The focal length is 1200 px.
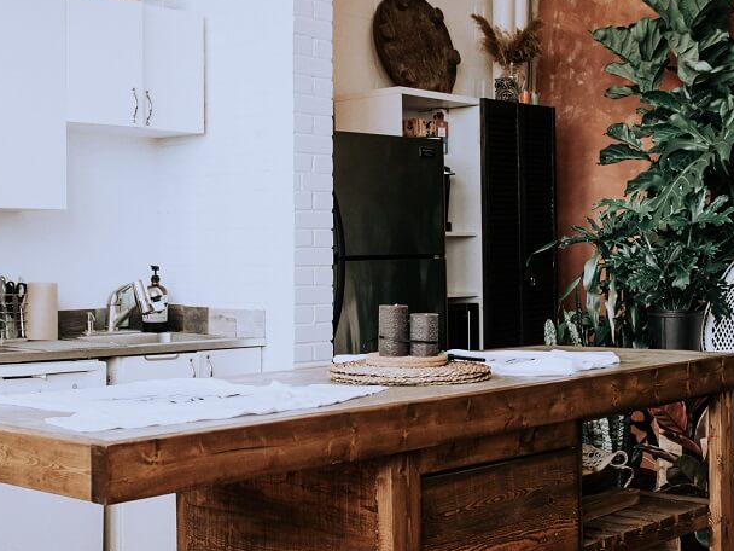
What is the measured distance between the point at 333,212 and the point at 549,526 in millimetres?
2313

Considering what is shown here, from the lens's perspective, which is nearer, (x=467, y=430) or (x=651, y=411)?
(x=467, y=430)

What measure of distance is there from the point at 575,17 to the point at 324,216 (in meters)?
2.69

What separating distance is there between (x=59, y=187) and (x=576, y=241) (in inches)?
92.7

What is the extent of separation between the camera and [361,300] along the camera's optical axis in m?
5.01

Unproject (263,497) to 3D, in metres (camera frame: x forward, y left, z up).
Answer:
(2.52, 0.22, -0.47)

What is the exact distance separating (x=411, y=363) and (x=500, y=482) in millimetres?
330

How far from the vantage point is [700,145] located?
5281mm

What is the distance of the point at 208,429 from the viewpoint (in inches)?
77.0

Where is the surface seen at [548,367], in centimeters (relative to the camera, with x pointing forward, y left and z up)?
(293, -44, -22)

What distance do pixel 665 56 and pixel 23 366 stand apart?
140 inches

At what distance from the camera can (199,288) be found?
193 inches

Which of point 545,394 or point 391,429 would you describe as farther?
point 545,394

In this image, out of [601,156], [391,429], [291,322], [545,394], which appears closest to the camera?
[391,429]

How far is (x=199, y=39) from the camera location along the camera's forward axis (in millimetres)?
4810

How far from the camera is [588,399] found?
2859mm

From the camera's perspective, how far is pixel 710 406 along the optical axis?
3.51 m

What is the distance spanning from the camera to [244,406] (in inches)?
85.8

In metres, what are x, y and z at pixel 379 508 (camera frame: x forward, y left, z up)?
(2.33, -0.02, -0.46)

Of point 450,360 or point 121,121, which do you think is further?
point 121,121

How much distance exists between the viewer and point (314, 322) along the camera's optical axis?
463 cm

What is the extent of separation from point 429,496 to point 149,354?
198cm

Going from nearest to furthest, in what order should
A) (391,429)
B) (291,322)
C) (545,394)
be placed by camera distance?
(391,429) < (545,394) < (291,322)
